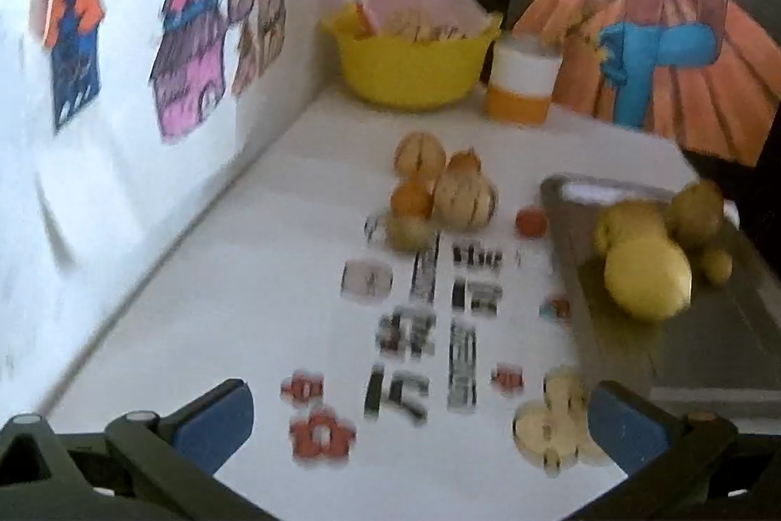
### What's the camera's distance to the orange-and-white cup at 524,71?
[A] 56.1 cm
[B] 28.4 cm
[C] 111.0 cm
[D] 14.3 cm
A

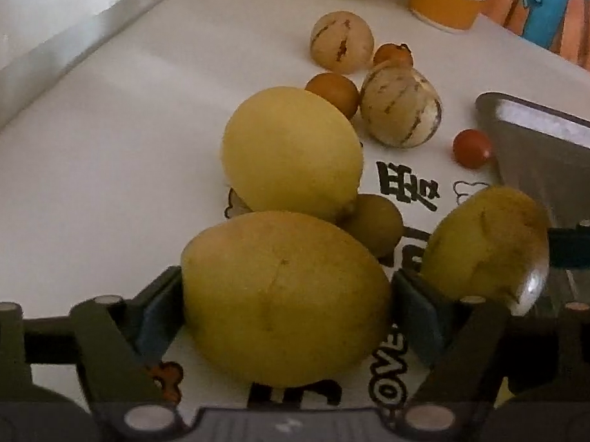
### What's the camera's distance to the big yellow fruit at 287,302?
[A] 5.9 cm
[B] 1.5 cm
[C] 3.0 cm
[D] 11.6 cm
D

